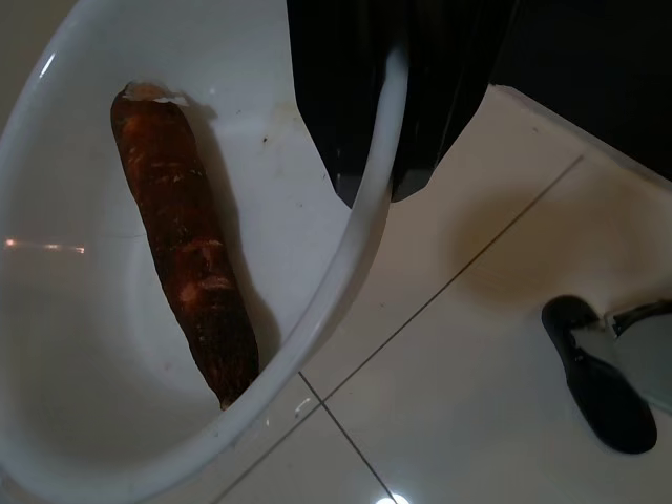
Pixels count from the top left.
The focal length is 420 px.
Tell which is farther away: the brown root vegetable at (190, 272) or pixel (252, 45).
pixel (252, 45)
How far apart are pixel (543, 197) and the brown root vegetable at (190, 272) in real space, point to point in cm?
64.7 cm
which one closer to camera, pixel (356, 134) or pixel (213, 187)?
pixel (356, 134)
